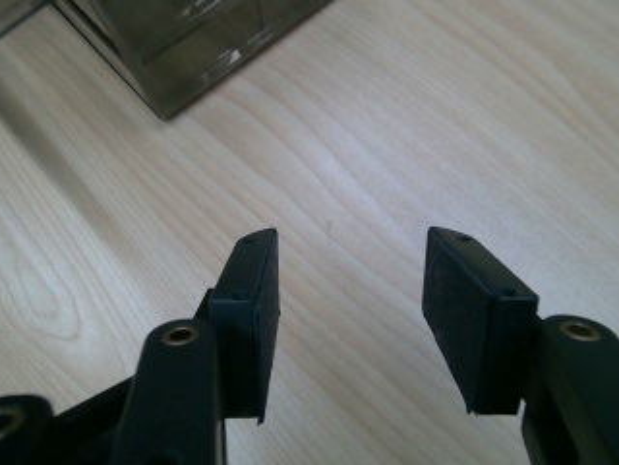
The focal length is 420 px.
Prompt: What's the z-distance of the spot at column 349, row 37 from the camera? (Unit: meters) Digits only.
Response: 0.207

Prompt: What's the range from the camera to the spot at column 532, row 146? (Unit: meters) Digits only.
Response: 0.184

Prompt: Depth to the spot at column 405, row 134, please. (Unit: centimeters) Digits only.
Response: 18.8

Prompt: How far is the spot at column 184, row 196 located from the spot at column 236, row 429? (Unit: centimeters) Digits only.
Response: 9.6

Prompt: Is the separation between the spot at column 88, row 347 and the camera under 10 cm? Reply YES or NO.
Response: NO

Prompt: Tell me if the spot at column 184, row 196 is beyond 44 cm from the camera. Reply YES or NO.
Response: NO

